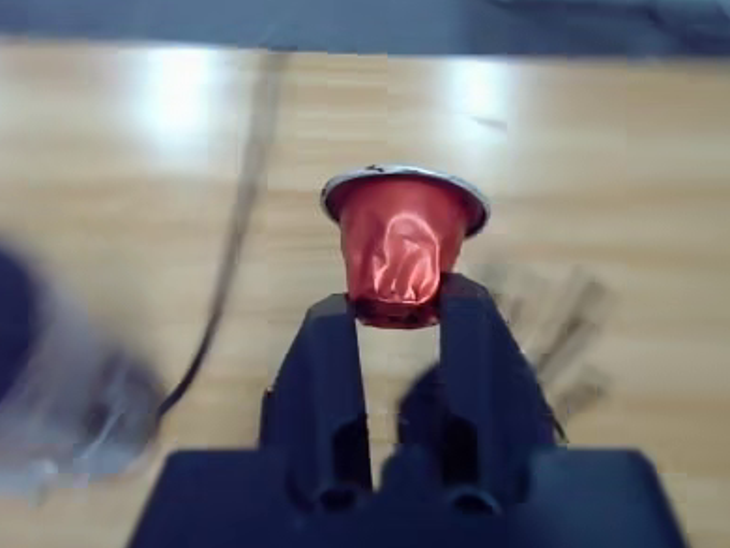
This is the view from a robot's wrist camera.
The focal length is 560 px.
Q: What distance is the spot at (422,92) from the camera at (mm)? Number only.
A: 531
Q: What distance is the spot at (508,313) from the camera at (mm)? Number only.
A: 426
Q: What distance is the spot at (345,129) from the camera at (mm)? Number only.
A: 510
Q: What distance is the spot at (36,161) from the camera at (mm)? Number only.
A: 496
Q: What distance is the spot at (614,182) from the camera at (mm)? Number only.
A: 482
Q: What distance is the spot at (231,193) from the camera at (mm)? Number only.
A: 478
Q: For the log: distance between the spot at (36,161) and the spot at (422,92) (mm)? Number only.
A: 339
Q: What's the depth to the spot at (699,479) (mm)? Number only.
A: 365
